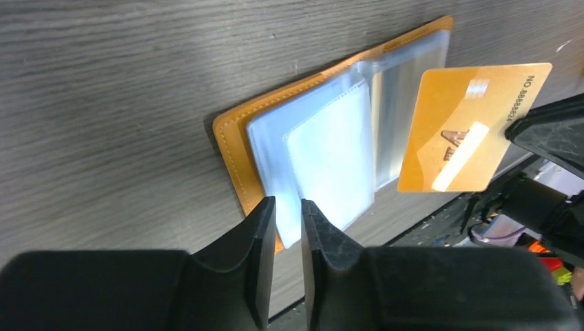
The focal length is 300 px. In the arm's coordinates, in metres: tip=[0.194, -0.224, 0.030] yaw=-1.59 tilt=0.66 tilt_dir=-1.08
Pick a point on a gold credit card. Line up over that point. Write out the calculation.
Gold credit card: pixel (468, 132)
Spot straight below the gripper: (275, 192)
Gap right in the picture ≈ 0.091 m
Gap up in the picture ≈ 0.029 m
Picture right, in the arm's axes = (cos(yaw), sin(yaw)) = (cos(-1.59), sin(-1.59)) = (-0.019, -1.000)
Picture up, in the arm's axes = (-sin(yaw), cos(yaw)) = (1.000, -0.019)
Move = gap right × picture right + gap up × picture up = 0.091 × (-0.019, -1.000) + 0.029 × (1.000, -0.019) = (0.027, -0.092) m
Target = tip + move = (0.194, -0.224) + (0.027, -0.092) = (0.221, -0.316) m
Distance to move = √(0.027² + (-0.092)²) = 0.096 m
Already lined up (within 0.02 m)? 0.096 ≥ 0.02, so no
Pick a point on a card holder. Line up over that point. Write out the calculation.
Card holder: pixel (231, 148)
Spot straight below the gripper: (275, 192)
Gap right in the picture ≈ -0.020 m
Gap up in the picture ≈ 0.031 m
Picture right, in the arm's axes = (cos(yaw), sin(yaw)) = (cos(-1.59), sin(-1.59)) = (-0.019, -1.000)
Picture up, in the arm's axes = (-sin(yaw), cos(yaw)) = (1.000, -0.019)
Move = gap right × picture right + gap up × picture up = -0.020 × (-0.019, -1.000) + 0.031 × (1.000, -0.019) = (0.031, 0.019) m
Target = tip + move = (0.194, -0.224) + (0.031, 0.019) = (0.225, -0.205) m
Distance to move = √(0.031² + 0.019²) = 0.036 m
Already lined up (within 0.02 m)? 0.036 ≥ 0.02, so no
